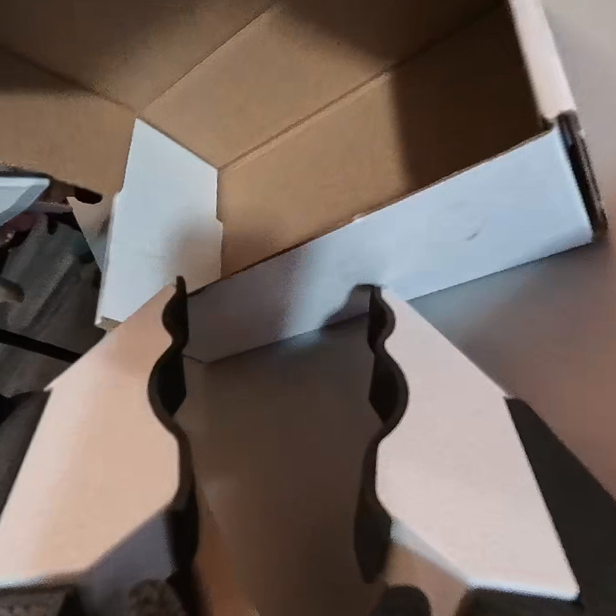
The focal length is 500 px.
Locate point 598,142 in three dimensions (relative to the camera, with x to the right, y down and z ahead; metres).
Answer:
(0.083, -0.047, 0.150)

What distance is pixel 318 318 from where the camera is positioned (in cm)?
17.6

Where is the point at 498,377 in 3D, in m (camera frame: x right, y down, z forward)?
(0.052, 0.020, 0.141)

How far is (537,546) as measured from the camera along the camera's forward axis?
0.218ft

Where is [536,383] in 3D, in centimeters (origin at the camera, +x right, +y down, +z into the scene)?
(6.0, 2.1, 13.5)

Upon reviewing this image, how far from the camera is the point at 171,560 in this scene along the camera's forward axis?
7.0 cm

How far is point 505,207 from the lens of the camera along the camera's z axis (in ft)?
0.41

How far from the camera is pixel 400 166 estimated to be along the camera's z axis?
18.8cm

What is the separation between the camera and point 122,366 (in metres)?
0.10

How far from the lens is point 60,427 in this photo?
81mm

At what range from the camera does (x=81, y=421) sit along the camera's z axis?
82 millimetres

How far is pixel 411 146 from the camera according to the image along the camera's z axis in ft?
0.62
